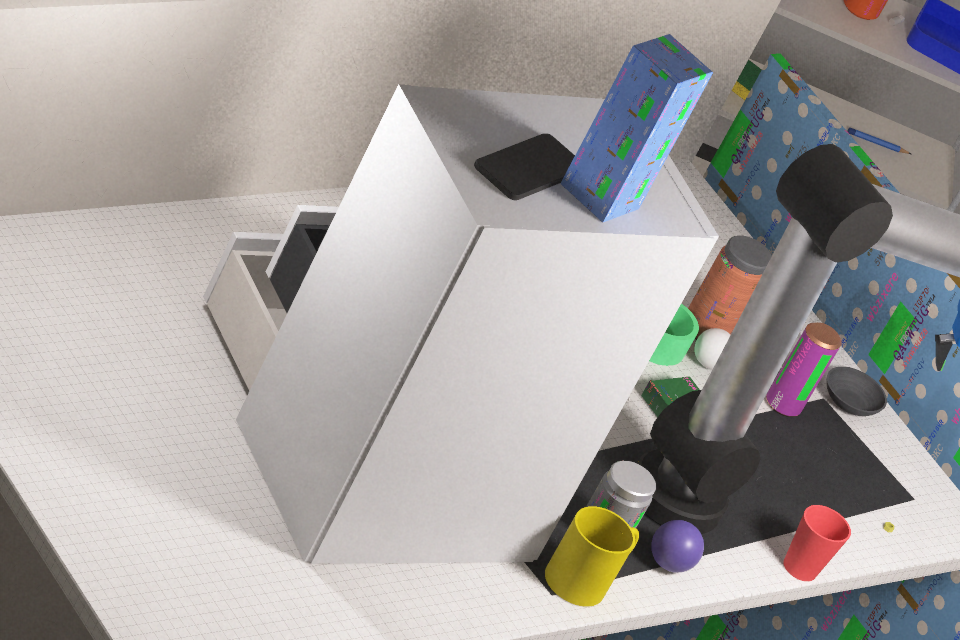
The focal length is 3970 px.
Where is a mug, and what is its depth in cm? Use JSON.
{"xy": [590, 556], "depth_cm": 485.8}
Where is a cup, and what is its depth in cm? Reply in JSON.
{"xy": [816, 542], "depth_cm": 507.7}
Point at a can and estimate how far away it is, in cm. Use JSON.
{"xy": [803, 369], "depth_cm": 533.5}
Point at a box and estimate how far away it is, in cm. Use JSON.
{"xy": [636, 127], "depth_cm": 449.0}
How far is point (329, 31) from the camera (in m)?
5.127
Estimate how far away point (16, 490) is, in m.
4.657
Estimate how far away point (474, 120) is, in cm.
461.2
